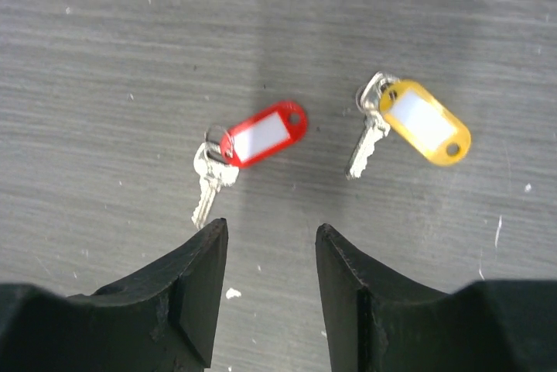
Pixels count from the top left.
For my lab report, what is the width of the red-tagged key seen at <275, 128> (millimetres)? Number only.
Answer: 22
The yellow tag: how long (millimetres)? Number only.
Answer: 50
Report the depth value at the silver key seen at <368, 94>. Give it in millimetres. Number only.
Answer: 159
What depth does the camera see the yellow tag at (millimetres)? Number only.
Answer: 154
